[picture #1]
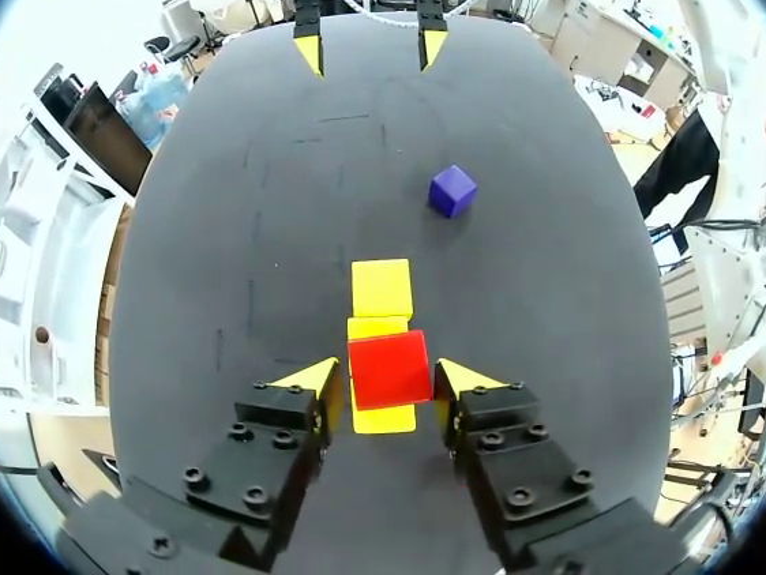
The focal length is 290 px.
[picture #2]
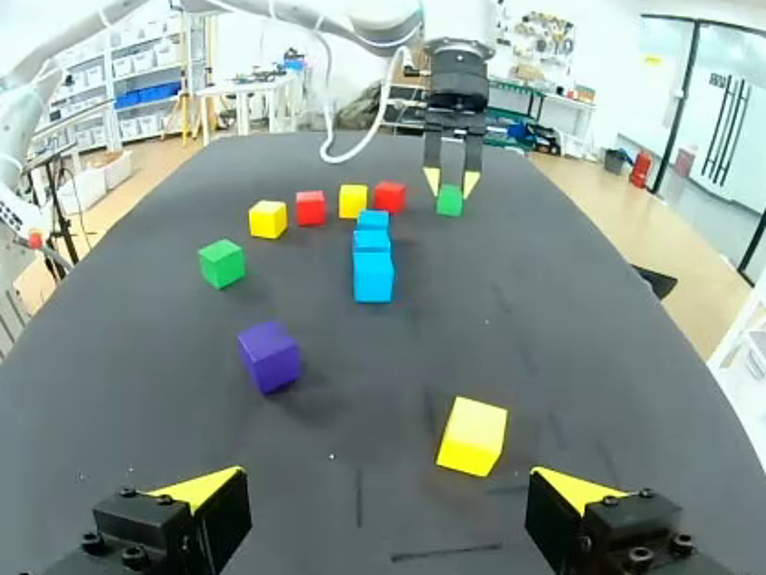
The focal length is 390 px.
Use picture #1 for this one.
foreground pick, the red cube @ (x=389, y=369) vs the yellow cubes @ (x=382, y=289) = the red cube
